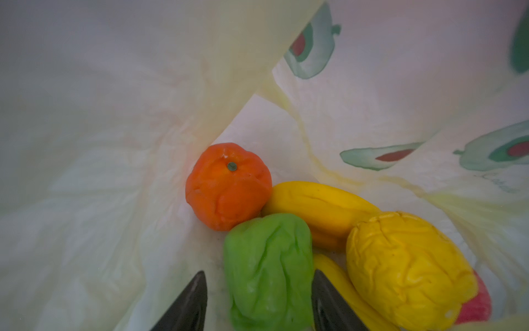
Query: If you pan a magnifier downward starting at the photo's top edge, which of the round orange toy fruit at 227,190 or the lumpy round yellow toy fruit at 406,269 does it pass over first?
Result: The round orange toy fruit
Query: If x runs from the photo's left edge rightward, is the ridged long yellow toy fruit at 320,209's x minus the lumpy round yellow toy fruit at 406,269's x negative?
Result: Yes
Query: A puck slides from the lumpy round yellow toy fruit at 406,269 horizontally toward the right border of the image. Will it go over the image's central vertical line?
Result: No
Query: Suppose a lens blur is added that grows stronger with distance from the camera. Which of the ridged long yellow toy fruit at 320,209 or the crumpled soft green toy fruit at 269,272 would be less blurred?
Result: The crumpled soft green toy fruit
Query: Picture this frame reflected across its vertical center line. On which side of the round orange toy fruit at 227,190, right or left, does the ridged long yellow toy fruit at 320,209 land?
Result: Left
Query: With equal real widths, which would appear wider in the image: the lumpy round yellow toy fruit at 406,269 or the ridged long yellow toy fruit at 320,209?
Result: The lumpy round yellow toy fruit
